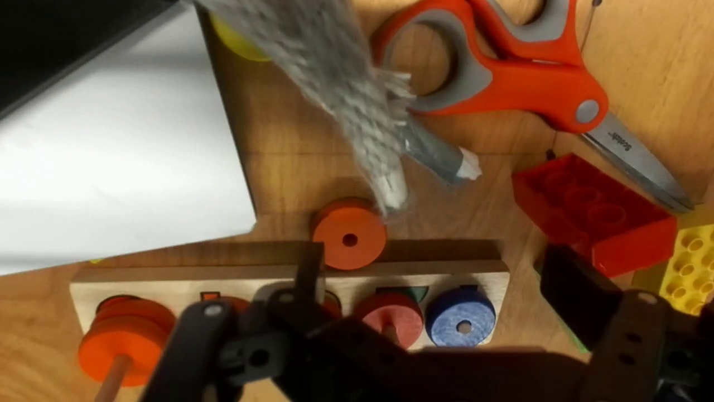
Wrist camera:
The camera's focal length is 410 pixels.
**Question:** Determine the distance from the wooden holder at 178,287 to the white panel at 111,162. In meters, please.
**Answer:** 0.070

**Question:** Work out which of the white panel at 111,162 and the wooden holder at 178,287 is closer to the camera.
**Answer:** white panel

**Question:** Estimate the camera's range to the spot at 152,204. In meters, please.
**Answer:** 0.155

